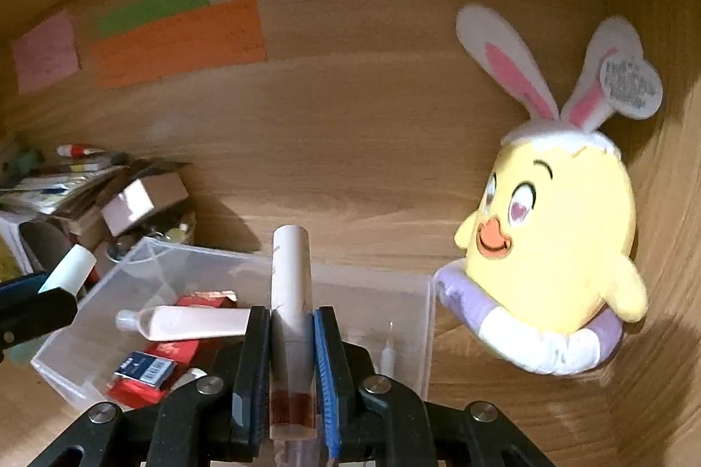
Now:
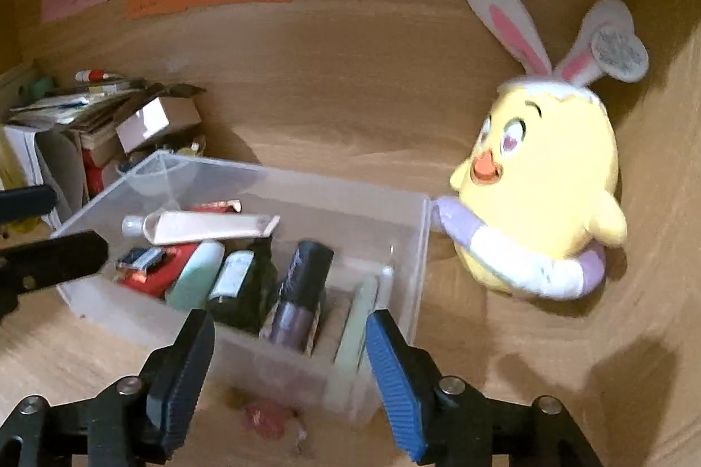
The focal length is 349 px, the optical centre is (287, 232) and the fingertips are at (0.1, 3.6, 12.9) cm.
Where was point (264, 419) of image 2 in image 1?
out of view
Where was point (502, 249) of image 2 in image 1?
[514, 333]
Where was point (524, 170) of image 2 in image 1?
[536, 240]
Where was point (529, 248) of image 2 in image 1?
[543, 329]
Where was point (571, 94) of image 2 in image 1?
[583, 146]
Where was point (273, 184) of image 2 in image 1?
[266, 272]
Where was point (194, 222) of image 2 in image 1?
[189, 318]
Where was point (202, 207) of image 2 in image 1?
[196, 298]
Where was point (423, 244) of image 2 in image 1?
[429, 327]
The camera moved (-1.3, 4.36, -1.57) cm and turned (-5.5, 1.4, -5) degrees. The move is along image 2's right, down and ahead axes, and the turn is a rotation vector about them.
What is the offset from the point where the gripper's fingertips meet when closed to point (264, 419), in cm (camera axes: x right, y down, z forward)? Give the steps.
Match in image 1: out of view, so can't triangulate
Depth ≈ 19.3 cm
Right of the camera ≈ -1.4 cm
Down from the camera ≈ 11.6 cm
Offset = (right, down, depth) − fingertips = (-1.4, 11.6, 19.3) − (0.1, 3.6, 12.9) = (-1.5, 8.0, 6.4) cm
If I closed now, would that point be between the fingertips? no
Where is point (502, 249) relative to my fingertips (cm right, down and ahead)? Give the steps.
Match in image 1: (514, 333)
Lens distortion: too large to triangulate
Depth ≈ 19.3 cm
Right of the camera ≈ 13.9 cm
Down from the camera ≈ 1.1 cm
Offset = (right, down, depth) − fingertips = (13.9, 1.1, 19.3) − (0.1, 3.6, 12.9) = (13.8, -2.5, 6.4) cm
If I closed now, would that point be between the fingertips? no
